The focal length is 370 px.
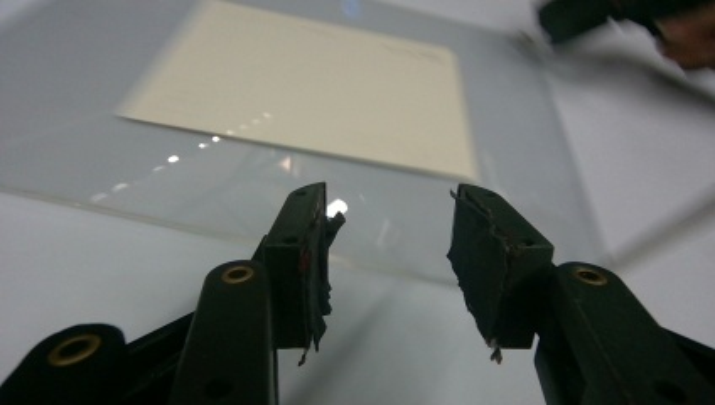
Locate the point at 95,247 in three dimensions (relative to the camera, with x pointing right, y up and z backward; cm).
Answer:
(-10.4, -1.8, -14.4)

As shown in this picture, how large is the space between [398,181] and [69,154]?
15.9 centimetres

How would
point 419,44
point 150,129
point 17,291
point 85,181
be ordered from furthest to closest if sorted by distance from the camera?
point 419,44
point 150,129
point 85,181
point 17,291

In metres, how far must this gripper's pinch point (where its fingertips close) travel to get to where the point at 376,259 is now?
0.059

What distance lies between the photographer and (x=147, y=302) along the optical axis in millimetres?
134

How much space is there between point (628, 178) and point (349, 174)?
19.2 centimetres

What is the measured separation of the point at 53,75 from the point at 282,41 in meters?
0.139

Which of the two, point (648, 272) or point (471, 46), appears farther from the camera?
point (471, 46)

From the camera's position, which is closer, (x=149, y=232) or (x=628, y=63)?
(x=149, y=232)

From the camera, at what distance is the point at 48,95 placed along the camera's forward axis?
0.619 ft

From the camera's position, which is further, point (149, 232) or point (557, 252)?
point (557, 252)

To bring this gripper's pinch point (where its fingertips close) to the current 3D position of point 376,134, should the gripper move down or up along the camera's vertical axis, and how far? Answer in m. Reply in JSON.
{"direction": "up", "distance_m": 0.043}

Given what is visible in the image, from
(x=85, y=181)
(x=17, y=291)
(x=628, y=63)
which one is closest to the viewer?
(x=17, y=291)

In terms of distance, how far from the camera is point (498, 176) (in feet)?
0.716

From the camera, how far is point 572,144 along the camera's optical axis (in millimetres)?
256

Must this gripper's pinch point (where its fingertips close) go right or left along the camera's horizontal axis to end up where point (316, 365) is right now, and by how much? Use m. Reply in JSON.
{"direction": "left", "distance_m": 0.025}

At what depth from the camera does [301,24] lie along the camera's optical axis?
0.286m

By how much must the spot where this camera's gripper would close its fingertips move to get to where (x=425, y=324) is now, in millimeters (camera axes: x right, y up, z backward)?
(18, -48, -39)

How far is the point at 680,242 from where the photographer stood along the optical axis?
21.4 centimetres

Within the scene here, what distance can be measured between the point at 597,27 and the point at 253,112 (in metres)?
0.283

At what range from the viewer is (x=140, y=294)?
0.136 metres

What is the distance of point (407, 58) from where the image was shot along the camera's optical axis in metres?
0.284

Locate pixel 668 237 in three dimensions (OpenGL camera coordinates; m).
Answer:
(0.184, -0.020, -0.215)

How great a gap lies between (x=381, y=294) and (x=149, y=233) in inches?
3.96

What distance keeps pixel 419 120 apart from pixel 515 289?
179 millimetres

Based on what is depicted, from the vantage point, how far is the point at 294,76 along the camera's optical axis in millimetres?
240

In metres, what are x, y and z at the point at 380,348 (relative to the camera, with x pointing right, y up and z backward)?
(0.009, -0.056, -0.141)
